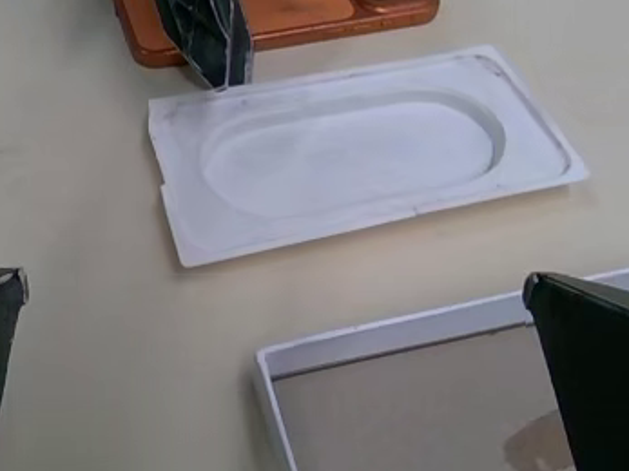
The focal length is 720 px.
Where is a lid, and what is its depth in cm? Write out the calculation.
Pixel: (269, 165)
Edge pixels: (163, 185), (535, 103)
Size in the image = √((535 - 163)² + (185 - 103)²) = 381 px
Real size ≈ 17.3 cm
Distance from the camera = focal length × real size / size in the image = 720 × 17.3 / 381 = 32.7 cm
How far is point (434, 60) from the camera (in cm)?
34.2
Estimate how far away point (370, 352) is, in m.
0.244
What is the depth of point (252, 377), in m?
0.241
